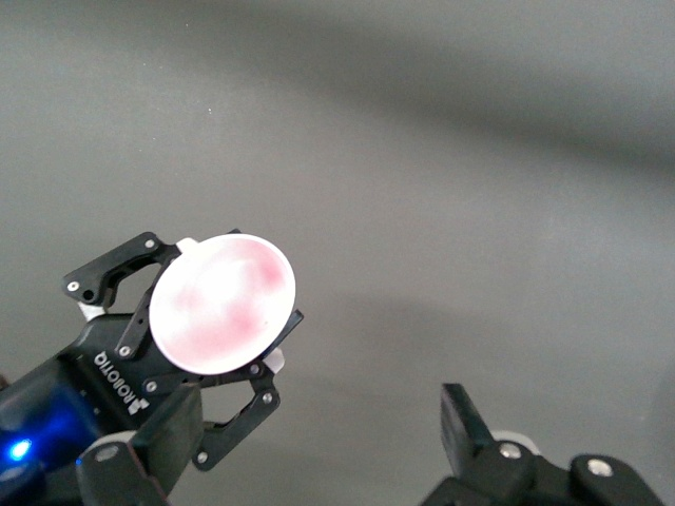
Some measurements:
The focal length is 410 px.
[INFO] the spot at pixel column 345, row 430 z-depth: 56 cm.
[INFO] depth of the spot at pixel column 12, row 364: 58 cm.
[INFO] measured distance the spot at pixel column 180, row 172 to the spot at pixel column 12, row 364: 38 cm.
[INFO] the spot at pixel column 612, row 249 depth from viewpoint: 51 cm.
[INFO] closest to lens, the spot at pixel column 256, row 173 or the spot at pixel column 88, row 285: The spot at pixel column 88, row 285.
